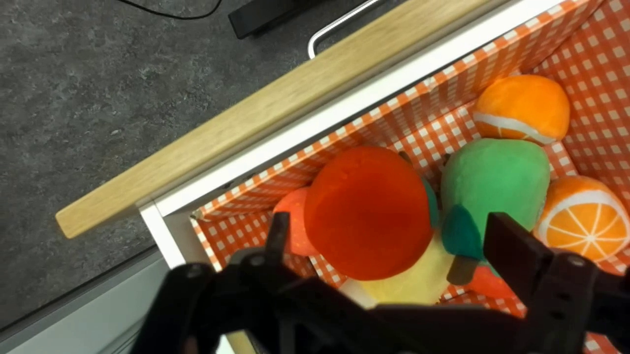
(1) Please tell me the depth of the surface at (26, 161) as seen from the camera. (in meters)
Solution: 1.309
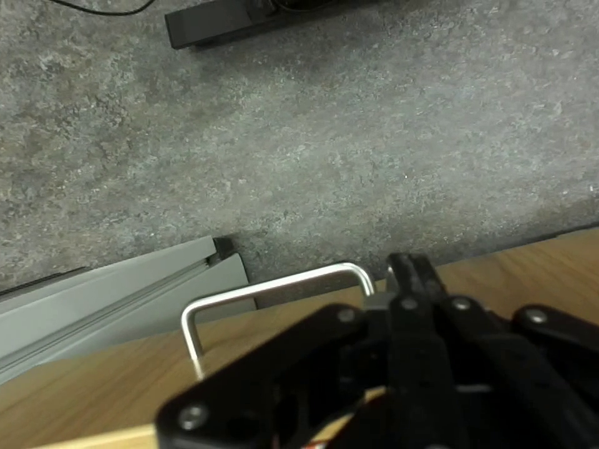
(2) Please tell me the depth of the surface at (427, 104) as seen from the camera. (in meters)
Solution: 0.954
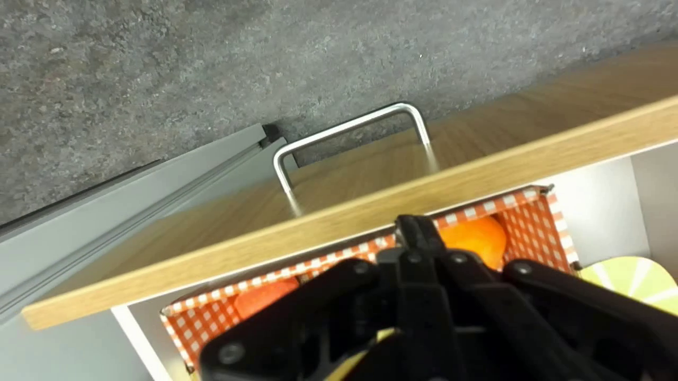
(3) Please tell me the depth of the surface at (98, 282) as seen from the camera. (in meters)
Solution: 0.235
